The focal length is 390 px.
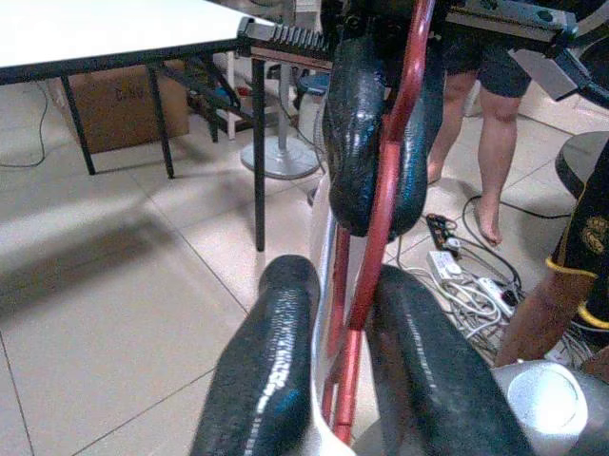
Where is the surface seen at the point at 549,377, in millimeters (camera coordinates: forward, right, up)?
(337, 213, -131)

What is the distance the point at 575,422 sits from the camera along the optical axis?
30.9cm

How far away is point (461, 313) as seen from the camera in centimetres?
114.7

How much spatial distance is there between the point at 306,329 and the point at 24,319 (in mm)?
1173

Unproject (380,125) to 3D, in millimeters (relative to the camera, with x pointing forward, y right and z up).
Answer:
(90, 17, 24)

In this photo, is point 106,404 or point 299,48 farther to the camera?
point 106,404

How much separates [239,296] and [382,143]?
1.07 m

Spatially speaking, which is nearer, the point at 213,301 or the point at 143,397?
the point at 143,397

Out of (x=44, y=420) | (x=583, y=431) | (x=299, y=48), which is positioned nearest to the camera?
(x=299, y=48)

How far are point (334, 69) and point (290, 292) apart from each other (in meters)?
0.07

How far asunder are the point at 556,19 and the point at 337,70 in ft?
0.25

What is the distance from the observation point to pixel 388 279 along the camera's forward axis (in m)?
0.08

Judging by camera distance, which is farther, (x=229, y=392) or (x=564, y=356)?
(x=564, y=356)

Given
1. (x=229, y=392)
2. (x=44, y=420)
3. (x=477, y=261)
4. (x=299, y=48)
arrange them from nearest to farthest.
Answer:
(x=229, y=392) → (x=299, y=48) → (x=44, y=420) → (x=477, y=261)

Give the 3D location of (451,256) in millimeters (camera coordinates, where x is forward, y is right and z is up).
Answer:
(1340, 504, -94)

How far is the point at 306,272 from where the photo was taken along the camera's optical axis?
80 millimetres

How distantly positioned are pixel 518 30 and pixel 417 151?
0.240 feet

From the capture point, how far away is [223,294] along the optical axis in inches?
43.66

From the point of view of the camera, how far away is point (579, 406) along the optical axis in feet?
1.03

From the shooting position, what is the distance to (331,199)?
3.55 inches

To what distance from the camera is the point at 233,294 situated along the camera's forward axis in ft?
3.65

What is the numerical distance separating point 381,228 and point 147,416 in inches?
37.44

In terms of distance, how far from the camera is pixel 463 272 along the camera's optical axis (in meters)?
1.29
